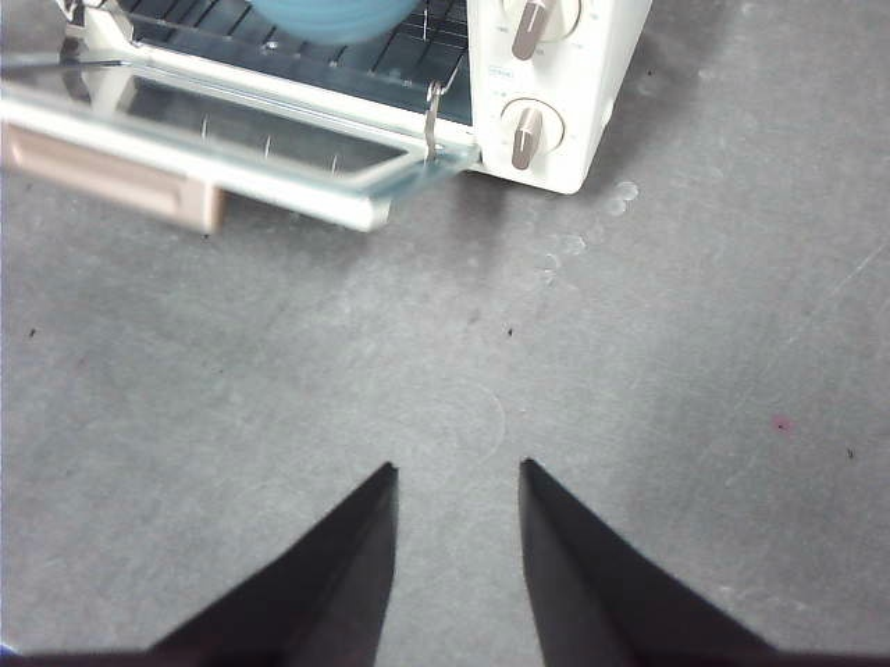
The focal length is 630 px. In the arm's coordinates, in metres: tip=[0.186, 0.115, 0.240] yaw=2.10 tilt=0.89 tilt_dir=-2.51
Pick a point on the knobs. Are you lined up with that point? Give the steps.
Knobs: pixel (530, 132)
Where the gripper would land if lowered straight down: (506, 609)
Error right in the picture ≈ 0.025 m
Error up in the picture ≈ 0.223 m
Picture right, in the arm's axes = (cos(yaw), sin(yaw)) = (cos(2.10), sin(2.10)) = (-0.505, 0.863)
Picture up, in the arm's axes = (-sin(yaw), cos(yaw)) = (-0.863, -0.505)
Move = error right × picture right + error up × picture up = 0.025 × (-0.505, 0.863) + 0.223 × (-0.863, -0.505) = (-0.205, -0.091) m
Goal = tip + move = (0.186, 0.115) + (-0.205, -0.091) = (-0.019, 0.024) m
Length of the move = √((-0.205)² + (-0.091)²) = 0.224 m
Lined up (within 0.02 m)? 0.224 ≥ 0.02, so no
